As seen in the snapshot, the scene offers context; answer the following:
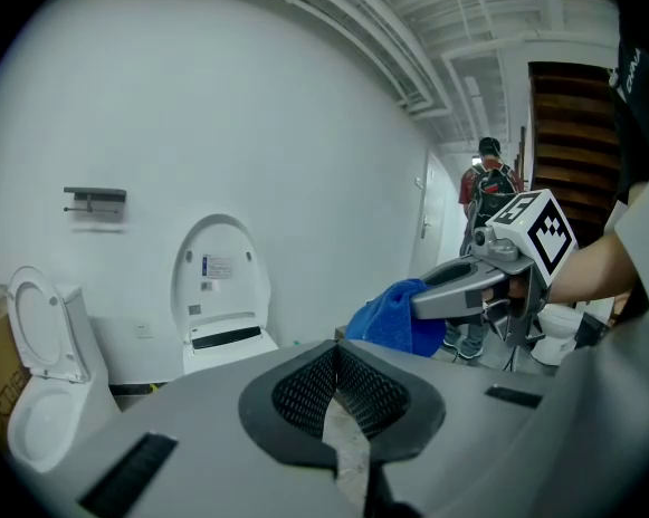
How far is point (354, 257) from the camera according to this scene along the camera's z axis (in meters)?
1.391

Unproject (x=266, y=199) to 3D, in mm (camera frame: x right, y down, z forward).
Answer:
(-320, -324, 875)

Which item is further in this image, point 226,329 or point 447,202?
point 447,202

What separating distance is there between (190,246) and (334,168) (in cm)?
98.6

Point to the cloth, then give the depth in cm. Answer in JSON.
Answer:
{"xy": [398, 315], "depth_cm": 15.1}

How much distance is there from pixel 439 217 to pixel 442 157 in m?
1.092

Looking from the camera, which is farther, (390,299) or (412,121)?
(412,121)

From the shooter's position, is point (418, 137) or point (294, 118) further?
point (418, 137)

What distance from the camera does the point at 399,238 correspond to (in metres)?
1.782

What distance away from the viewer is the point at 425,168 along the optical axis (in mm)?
1915

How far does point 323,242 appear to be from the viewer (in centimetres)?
116.6

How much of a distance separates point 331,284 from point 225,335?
811 millimetres

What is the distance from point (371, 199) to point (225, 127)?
46.35 inches

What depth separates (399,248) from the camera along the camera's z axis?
1.820 metres

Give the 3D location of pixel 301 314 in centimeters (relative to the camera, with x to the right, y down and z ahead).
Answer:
(-16.8, 39.1, 116.7)

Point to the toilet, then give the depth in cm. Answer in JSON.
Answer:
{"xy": [221, 343], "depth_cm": 61.8}

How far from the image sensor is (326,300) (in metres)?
1.290

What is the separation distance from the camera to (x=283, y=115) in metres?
0.804

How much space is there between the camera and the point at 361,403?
0.256 ft
